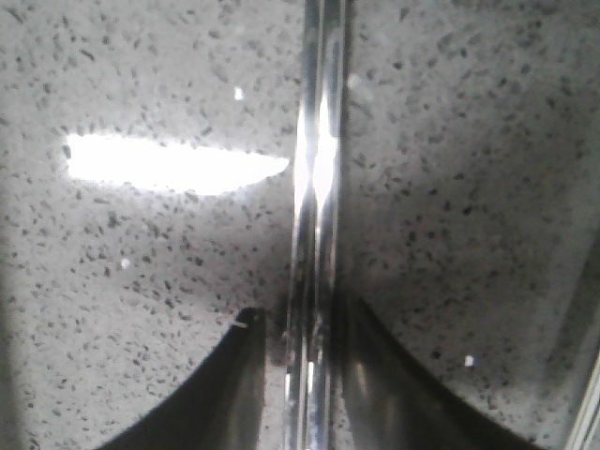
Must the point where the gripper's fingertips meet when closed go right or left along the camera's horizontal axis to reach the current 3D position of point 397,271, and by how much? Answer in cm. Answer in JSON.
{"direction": "right", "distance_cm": 2.3}

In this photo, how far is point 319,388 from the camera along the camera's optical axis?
13.2 centimetres

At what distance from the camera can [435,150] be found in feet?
0.361

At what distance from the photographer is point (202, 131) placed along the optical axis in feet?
0.373

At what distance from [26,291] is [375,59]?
4.48 inches

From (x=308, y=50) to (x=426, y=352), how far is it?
3.32 inches

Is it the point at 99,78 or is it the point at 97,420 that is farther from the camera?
the point at 97,420

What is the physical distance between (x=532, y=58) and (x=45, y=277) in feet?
0.445

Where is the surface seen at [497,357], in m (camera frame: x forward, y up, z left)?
(0.125, -0.039, -0.054)

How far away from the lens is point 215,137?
11.4 cm

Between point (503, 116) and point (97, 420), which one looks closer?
point (503, 116)

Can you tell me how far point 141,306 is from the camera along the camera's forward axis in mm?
130

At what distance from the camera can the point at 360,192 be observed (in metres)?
0.115

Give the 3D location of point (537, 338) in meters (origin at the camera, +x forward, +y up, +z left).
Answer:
(0.122, -0.033, -0.063)

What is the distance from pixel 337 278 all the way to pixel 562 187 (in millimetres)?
58

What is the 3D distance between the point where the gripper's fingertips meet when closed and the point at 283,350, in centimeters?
1.7

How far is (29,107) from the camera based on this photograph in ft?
0.380

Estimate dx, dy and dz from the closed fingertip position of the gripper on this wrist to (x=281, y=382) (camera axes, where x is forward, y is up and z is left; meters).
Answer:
(0.017, -0.017, 0.007)

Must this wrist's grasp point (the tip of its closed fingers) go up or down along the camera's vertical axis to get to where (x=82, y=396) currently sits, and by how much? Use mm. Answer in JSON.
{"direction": "down", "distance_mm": 24}

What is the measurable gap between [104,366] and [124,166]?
0.062 metres

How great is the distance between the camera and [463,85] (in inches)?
4.14

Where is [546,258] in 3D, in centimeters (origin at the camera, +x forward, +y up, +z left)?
(11.5, -1.1, -6.2)

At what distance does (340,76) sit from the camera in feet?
0.347

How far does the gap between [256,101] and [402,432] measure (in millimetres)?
77
